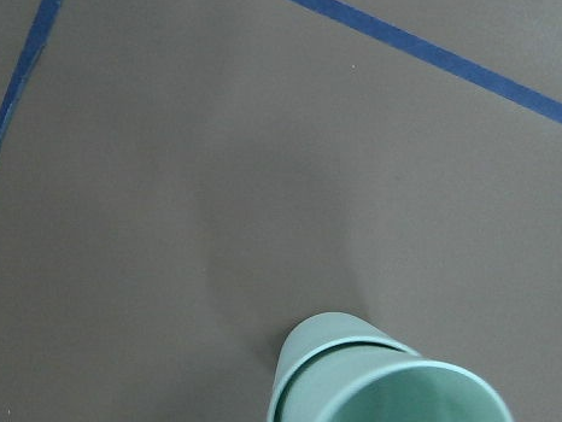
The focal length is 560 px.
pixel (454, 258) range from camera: 31 cm
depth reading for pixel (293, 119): 30 cm
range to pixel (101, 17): 29 cm
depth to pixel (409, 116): 30 cm
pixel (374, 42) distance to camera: 29 cm
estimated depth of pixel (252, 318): 30 cm
